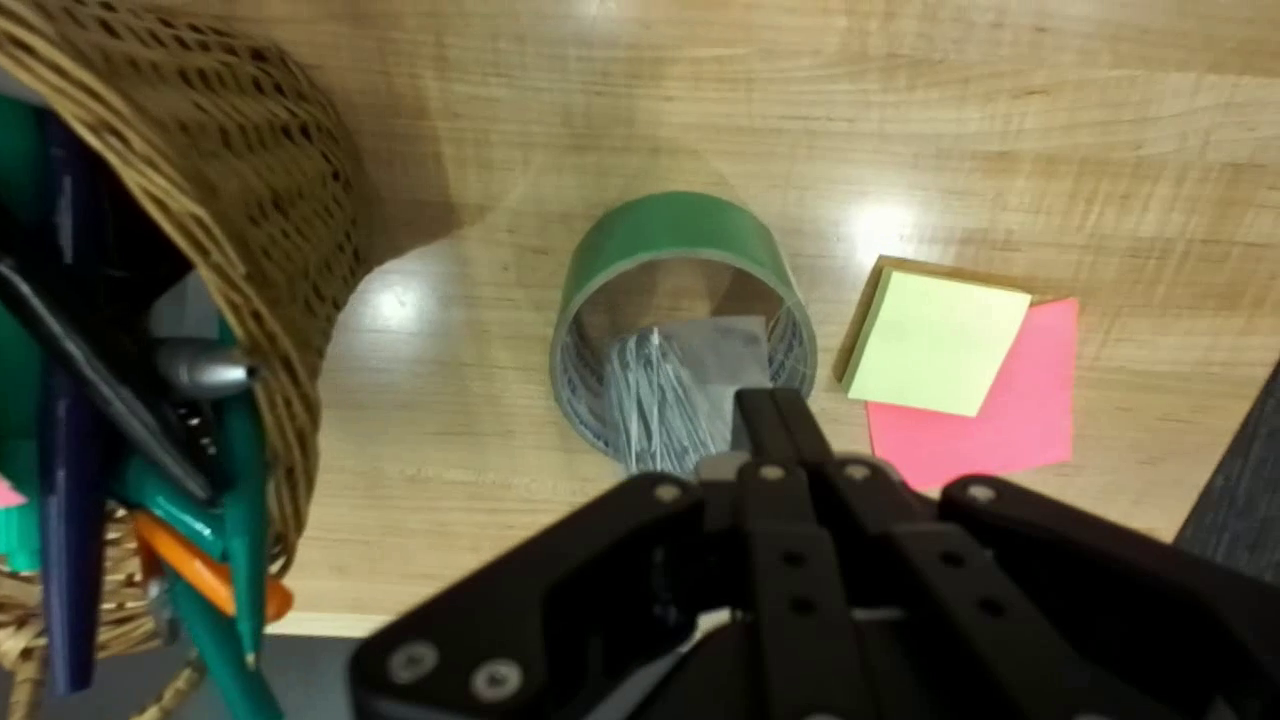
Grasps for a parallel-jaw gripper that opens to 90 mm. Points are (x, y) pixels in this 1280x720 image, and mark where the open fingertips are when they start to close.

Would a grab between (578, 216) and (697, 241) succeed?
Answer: No

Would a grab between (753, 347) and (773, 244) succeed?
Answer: No

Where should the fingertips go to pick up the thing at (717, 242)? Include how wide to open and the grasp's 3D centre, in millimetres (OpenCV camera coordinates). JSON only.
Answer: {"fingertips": [[677, 177], [677, 260]], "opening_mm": 27, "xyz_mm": [12, -44, 231]}

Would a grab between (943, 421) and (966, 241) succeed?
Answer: Yes

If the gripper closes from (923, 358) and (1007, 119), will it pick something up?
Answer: No

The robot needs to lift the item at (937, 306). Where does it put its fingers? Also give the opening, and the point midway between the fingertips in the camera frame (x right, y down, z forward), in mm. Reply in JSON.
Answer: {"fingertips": [[829, 320], [1024, 351]], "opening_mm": 74, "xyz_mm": [105, -9, 268]}

